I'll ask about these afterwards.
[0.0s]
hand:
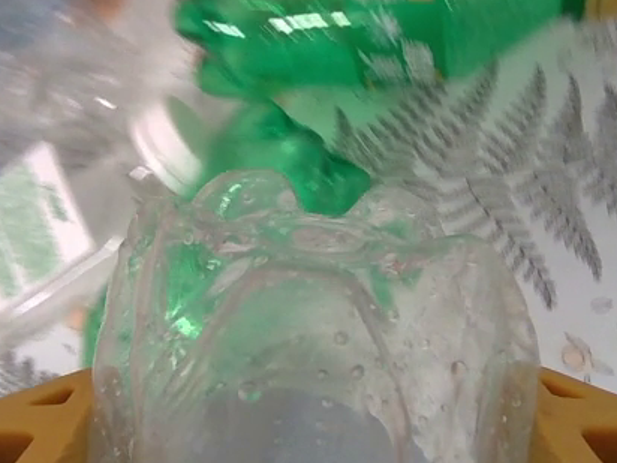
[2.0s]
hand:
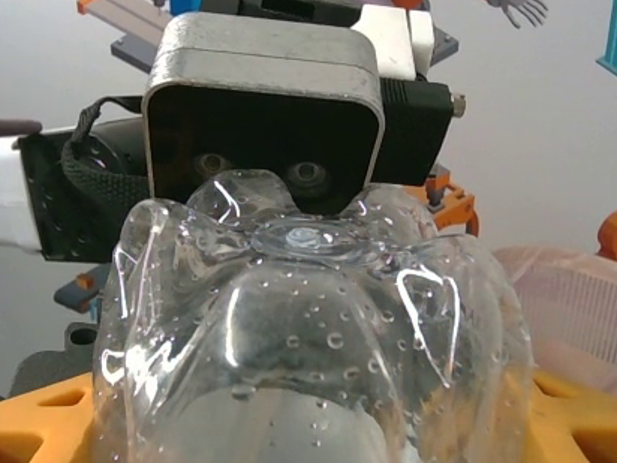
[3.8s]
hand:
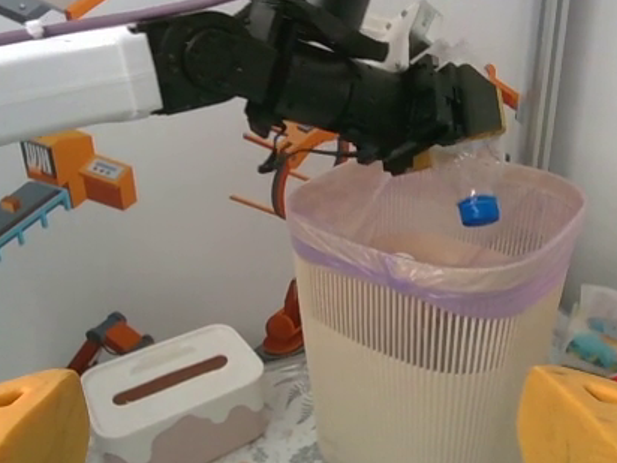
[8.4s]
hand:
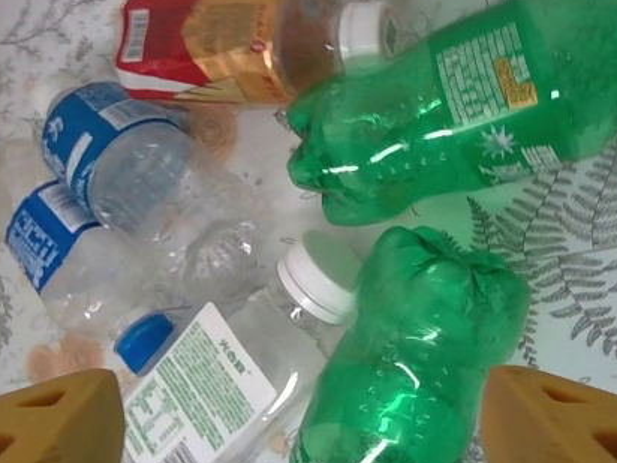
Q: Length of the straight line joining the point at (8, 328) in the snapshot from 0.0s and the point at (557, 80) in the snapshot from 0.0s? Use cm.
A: 25.0 centimetres
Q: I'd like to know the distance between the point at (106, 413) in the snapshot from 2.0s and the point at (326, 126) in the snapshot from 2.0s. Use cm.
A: 6.1 centimetres
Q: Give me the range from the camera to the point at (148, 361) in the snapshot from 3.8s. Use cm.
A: 69.0 centimetres
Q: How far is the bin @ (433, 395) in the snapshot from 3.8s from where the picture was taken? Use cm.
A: 51.3 centimetres
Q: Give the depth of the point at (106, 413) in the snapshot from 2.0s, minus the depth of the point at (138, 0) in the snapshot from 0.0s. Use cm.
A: -20.5 centimetres
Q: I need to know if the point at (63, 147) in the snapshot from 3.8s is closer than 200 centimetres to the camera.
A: Yes
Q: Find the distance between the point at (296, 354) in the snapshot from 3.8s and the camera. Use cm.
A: 90.1 centimetres
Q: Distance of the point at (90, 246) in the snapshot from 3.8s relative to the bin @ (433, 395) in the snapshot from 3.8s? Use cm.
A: 45.1 centimetres
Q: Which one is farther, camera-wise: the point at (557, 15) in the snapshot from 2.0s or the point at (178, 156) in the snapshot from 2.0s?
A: The point at (557, 15) in the snapshot from 2.0s
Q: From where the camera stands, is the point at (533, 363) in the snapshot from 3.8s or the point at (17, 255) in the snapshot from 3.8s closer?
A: The point at (533, 363) in the snapshot from 3.8s
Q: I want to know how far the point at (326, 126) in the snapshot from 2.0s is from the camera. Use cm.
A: 11.0 centimetres
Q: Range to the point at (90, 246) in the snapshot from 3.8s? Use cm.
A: 73.1 centimetres
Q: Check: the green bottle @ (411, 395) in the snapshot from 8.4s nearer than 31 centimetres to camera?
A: Yes
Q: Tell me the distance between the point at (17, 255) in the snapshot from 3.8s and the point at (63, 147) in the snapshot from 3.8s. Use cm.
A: 14.7 centimetres
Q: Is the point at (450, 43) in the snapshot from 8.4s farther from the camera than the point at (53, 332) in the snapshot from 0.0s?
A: No
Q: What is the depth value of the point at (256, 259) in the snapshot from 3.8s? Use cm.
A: 82.1 centimetres
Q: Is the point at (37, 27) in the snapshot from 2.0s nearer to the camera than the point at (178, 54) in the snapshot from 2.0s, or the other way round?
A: The point at (178, 54) in the snapshot from 2.0s
